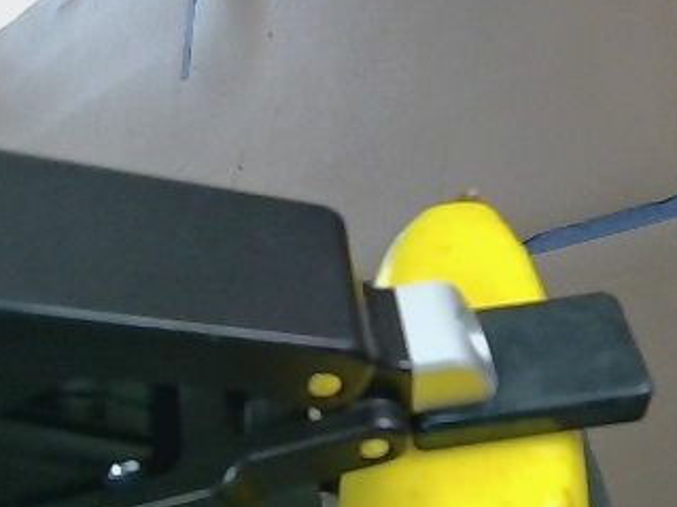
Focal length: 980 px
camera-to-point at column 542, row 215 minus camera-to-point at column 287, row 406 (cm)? 32.7 cm
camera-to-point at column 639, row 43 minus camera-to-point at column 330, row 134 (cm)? -15.0 cm
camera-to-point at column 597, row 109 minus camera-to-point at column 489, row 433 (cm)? 31.6 cm
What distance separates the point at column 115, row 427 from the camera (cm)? 14.0 cm
